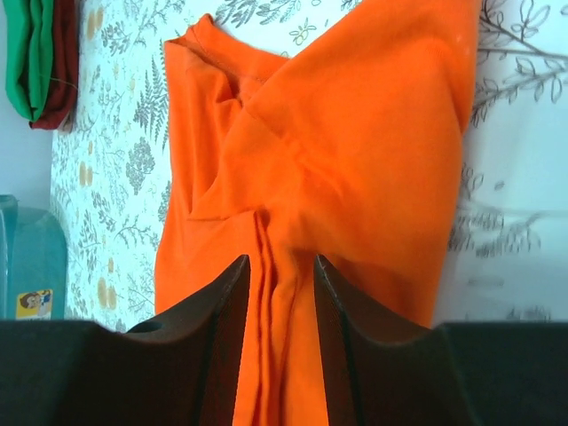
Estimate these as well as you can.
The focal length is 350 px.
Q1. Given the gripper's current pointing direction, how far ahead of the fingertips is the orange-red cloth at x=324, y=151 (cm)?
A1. The approach-axis offset between the TCP and the orange-red cloth at x=324, y=151 is 4.3 cm.

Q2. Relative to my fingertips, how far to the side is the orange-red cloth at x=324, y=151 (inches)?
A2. Compared with the fingertips, the orange-red cloth at x=324, y=151 sits off to the side by 0.8 in to the right.

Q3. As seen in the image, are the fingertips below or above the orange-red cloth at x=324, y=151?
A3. In the image, the fingertips are below the orange-red cloth at x=324, y=151.

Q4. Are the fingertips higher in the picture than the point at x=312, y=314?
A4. Yes.

